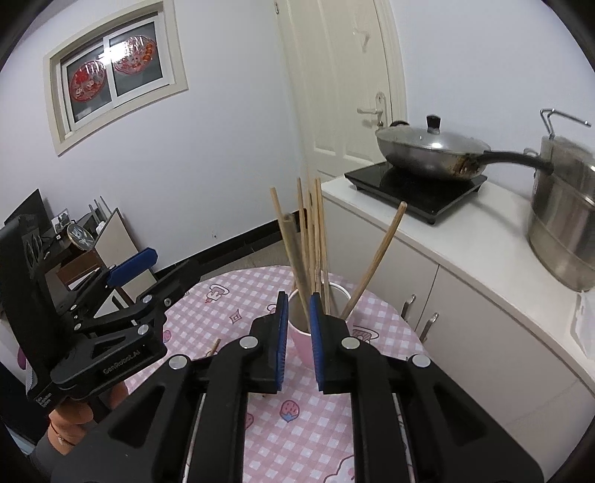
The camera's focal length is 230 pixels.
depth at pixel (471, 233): 363 millimetres
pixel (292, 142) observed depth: 1621 millimetres
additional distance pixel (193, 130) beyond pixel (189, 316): 865 millimetres
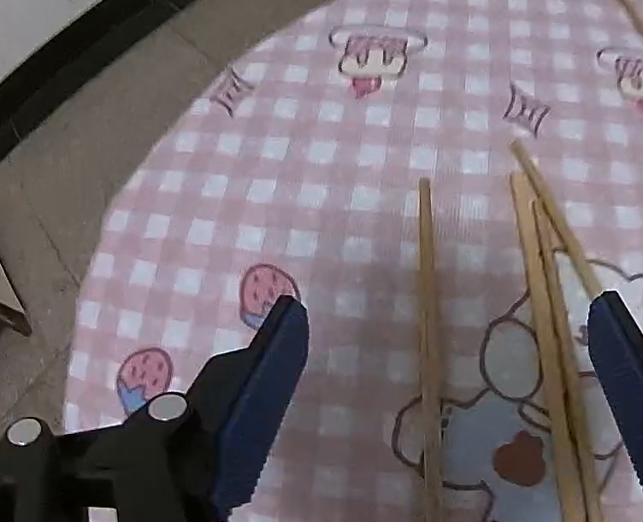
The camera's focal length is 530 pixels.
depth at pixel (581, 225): 212 millimetres
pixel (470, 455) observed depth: 184 millimetres
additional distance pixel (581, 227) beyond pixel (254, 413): 117 millimetres
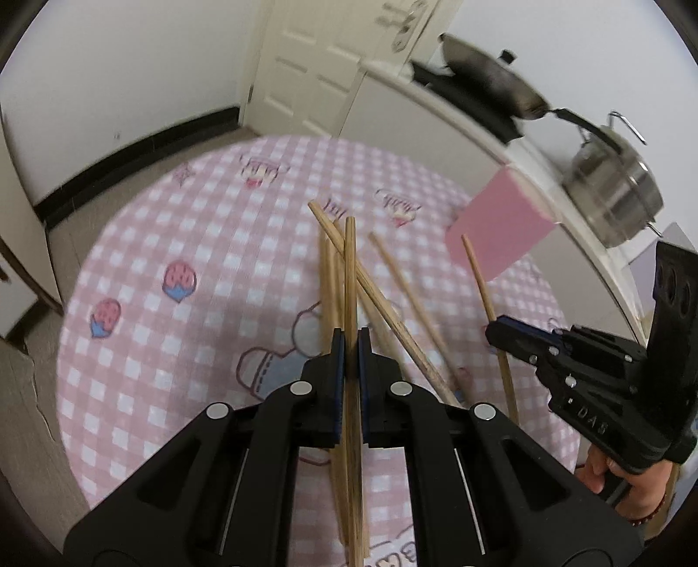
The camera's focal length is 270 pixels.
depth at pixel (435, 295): 238 millimetres
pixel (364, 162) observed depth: 317 millimetres
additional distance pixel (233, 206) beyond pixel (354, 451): 104 millimetres
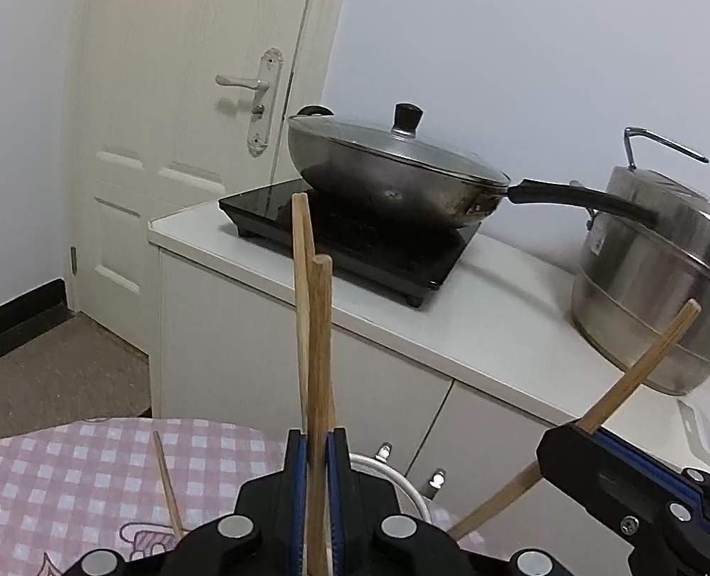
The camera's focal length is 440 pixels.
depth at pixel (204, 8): 881 millimetres
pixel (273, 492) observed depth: 86 millimetres
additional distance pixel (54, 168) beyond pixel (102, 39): 236 millimetres
